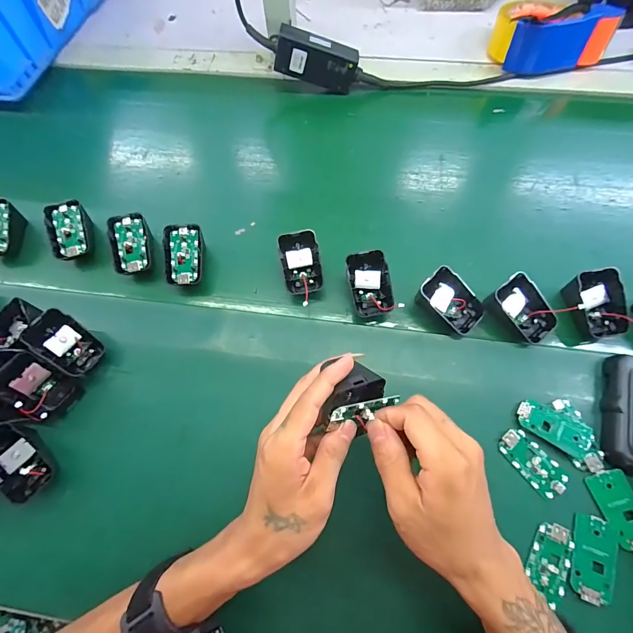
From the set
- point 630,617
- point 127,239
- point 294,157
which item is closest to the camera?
point 630,617

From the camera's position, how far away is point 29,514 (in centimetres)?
31.7

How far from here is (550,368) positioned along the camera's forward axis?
353mm

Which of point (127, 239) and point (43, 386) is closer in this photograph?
point (43, 386)

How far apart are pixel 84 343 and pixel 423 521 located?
1.189ft

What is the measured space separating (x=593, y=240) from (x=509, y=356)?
0.190 metres

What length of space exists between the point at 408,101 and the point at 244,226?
0.319 meters

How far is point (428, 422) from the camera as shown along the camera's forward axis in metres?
0.236

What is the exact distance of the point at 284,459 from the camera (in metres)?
0.231

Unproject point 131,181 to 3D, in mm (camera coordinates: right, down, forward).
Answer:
(-261, -191, 495)

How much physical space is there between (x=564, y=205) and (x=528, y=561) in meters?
0.398

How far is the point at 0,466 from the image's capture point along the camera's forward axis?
0.323 metres

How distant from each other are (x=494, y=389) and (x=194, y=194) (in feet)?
1.422

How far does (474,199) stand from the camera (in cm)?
44.9

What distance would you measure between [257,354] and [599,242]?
41.5 cm

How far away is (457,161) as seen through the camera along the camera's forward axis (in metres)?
0.476

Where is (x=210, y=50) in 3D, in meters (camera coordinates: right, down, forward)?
(-0.177, -0.446, 0.587)

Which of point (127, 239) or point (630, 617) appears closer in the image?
point (630, 617)

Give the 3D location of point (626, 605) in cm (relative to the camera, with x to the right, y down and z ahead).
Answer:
(25.3, 23.6, 28.5)

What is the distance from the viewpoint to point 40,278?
1.423 feet

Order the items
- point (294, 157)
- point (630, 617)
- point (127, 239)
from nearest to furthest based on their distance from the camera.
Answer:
point (630, 617) < point (127, 239) < point (294, 157)

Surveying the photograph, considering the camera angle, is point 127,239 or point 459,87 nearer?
point 127,239

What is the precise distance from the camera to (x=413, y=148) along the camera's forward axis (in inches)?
19.25
